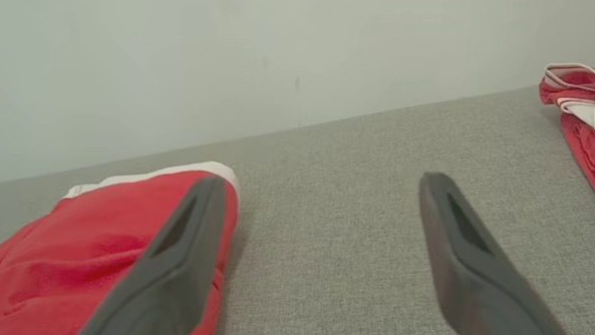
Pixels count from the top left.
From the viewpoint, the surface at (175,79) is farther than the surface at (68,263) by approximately 41 centimeters.
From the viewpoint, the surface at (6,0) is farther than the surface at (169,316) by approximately 58 centimeters.
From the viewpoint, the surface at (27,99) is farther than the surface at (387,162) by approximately 34 centimeters.
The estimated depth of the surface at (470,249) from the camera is 9 centimeters.
